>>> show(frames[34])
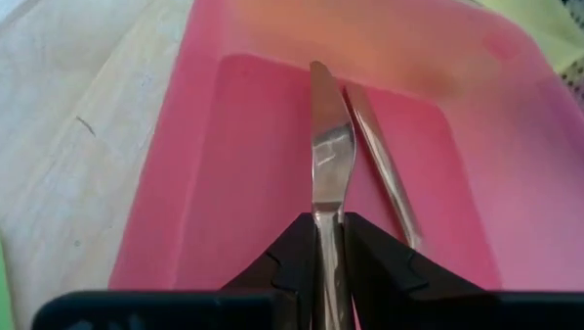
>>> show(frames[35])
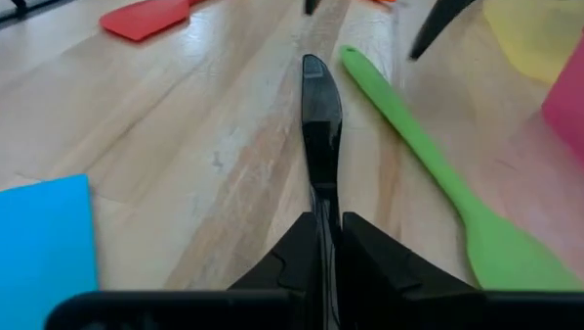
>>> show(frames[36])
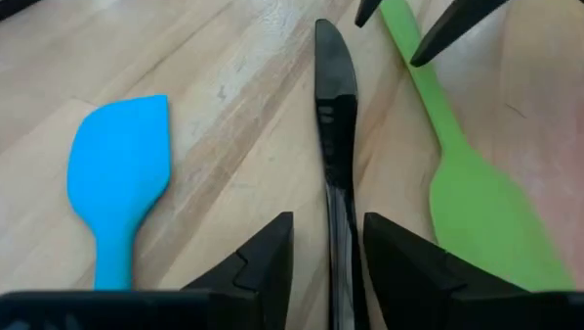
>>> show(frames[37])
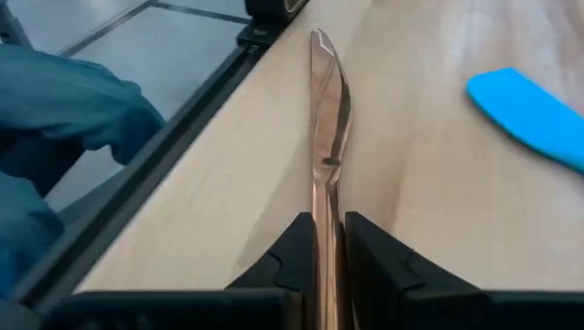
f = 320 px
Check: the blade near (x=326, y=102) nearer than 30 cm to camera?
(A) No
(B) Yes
B
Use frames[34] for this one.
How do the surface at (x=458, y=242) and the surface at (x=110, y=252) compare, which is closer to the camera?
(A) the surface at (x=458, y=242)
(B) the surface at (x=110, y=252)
B
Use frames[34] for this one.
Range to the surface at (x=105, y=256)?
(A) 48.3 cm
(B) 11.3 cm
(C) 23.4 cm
B
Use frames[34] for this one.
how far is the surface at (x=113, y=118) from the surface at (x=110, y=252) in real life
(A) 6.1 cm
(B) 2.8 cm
A
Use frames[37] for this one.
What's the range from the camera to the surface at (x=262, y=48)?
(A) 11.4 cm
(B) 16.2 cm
B
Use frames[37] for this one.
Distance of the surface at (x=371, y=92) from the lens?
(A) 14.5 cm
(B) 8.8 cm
A
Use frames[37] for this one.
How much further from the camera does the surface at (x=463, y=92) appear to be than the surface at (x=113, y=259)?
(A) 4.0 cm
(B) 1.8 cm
A
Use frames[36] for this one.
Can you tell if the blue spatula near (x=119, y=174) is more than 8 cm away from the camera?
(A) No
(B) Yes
B
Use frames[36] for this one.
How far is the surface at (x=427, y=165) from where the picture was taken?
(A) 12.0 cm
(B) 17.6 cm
A
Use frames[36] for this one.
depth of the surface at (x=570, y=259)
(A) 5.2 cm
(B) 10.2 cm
B
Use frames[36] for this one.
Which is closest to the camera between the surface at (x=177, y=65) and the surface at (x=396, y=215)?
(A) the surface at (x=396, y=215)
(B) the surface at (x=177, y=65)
A
